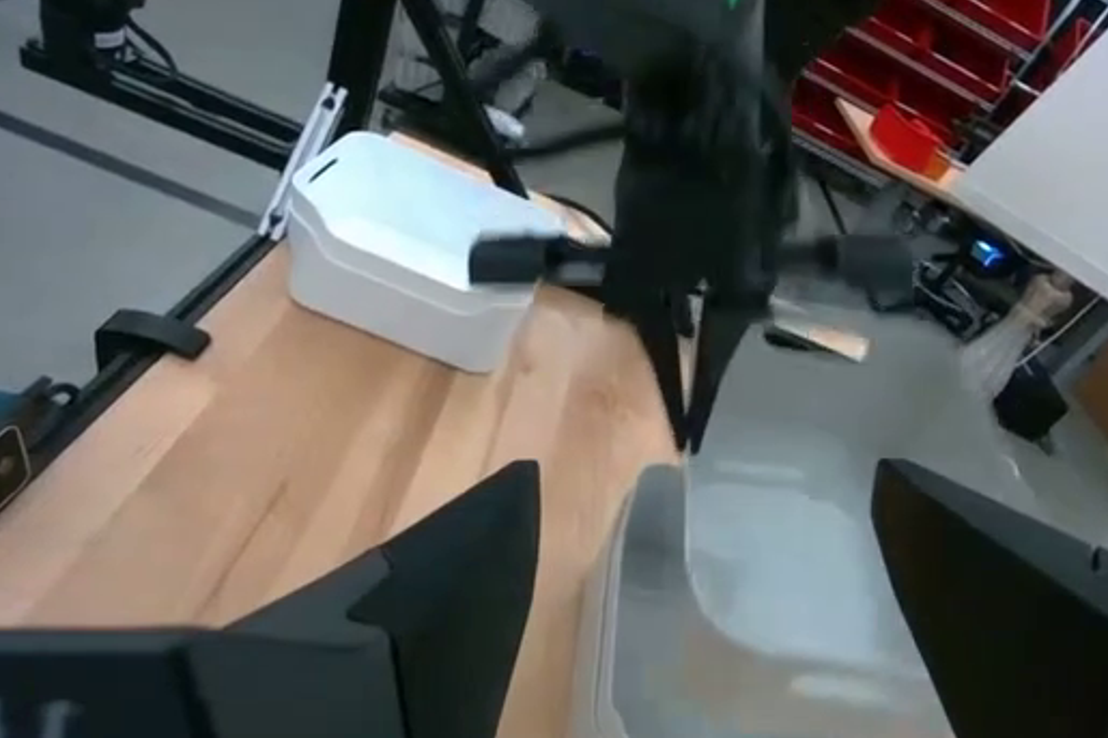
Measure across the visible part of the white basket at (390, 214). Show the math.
Real size ≈ 15.2 cm
Opposite edges: (372, 333), (444, 165)
Apparent size = sqrt((444 - 372)^2 + (333 - 165)^2) = 183 px
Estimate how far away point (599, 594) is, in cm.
41.5
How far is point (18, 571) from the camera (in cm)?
33.3
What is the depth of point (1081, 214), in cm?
50.7
